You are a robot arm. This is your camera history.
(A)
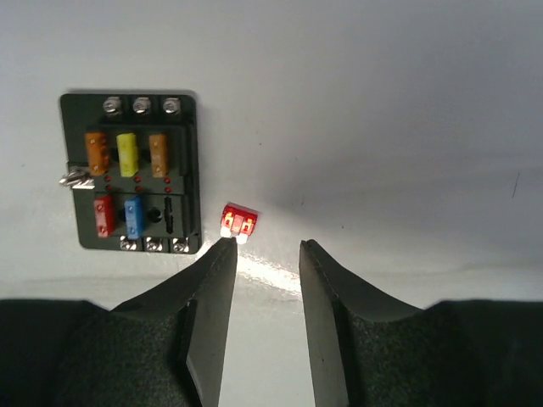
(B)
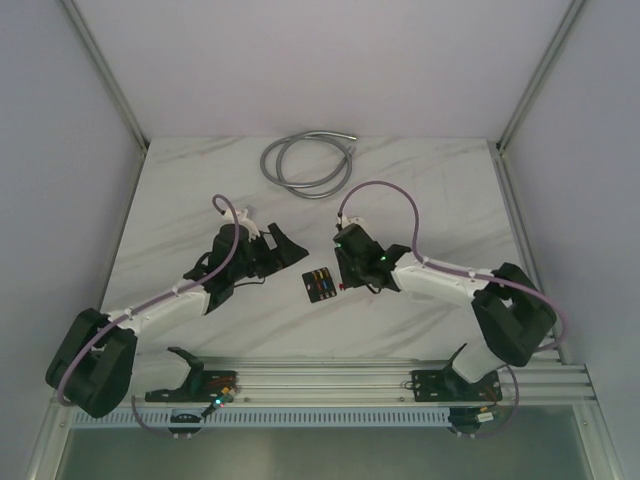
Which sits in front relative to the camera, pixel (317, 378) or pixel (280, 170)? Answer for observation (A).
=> pixel (317, 378)
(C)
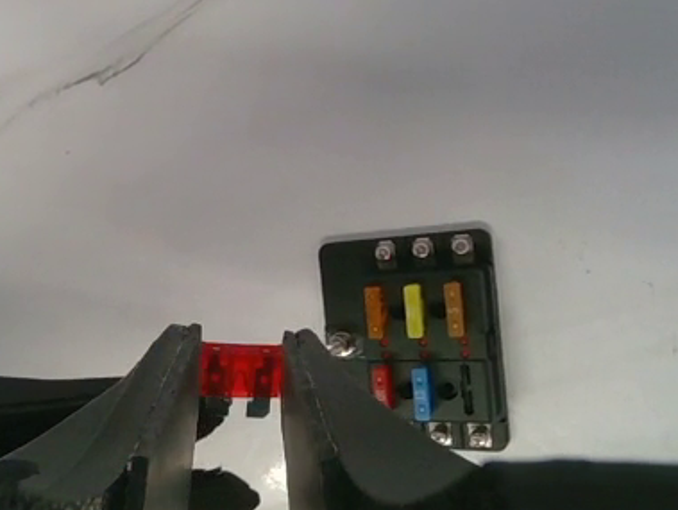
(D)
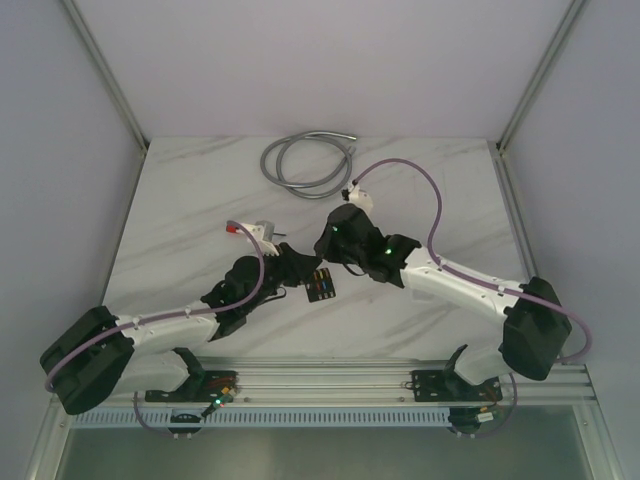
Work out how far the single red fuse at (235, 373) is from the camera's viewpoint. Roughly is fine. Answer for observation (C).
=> 0.14 meters
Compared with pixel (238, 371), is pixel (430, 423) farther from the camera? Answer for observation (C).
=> yep
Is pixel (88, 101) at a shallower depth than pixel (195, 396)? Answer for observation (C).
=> nope
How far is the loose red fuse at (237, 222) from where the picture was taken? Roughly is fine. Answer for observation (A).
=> 0.18 meters
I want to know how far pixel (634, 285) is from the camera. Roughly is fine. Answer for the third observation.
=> 0.26 meters
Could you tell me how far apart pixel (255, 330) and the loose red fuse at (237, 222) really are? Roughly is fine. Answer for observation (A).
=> 0.07 meters
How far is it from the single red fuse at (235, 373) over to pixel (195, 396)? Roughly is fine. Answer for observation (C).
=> 0.02 meters
